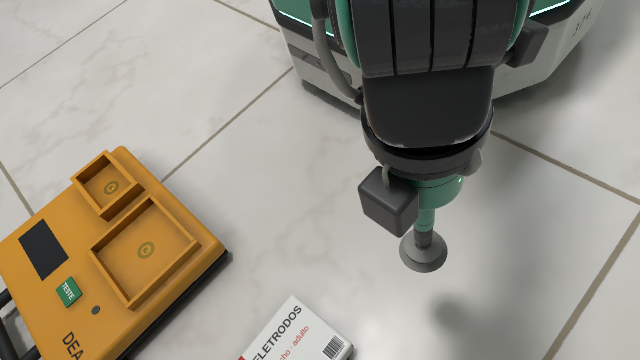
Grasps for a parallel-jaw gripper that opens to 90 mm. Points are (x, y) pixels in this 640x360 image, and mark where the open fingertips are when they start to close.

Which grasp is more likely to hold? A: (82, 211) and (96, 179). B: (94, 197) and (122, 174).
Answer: A

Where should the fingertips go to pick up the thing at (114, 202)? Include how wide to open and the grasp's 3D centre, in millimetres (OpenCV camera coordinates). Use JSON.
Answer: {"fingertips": [[85, 205], [131, 166]], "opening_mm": 90, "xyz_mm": [-339, 9, 646]}

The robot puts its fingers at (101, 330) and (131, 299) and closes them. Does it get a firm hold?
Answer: No

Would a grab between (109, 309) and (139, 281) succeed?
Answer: Yes

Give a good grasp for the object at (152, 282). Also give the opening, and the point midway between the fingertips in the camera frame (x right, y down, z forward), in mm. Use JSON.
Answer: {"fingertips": [[99, 283], [120, 267]], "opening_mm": 34, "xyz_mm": [-290, 132, 556]}

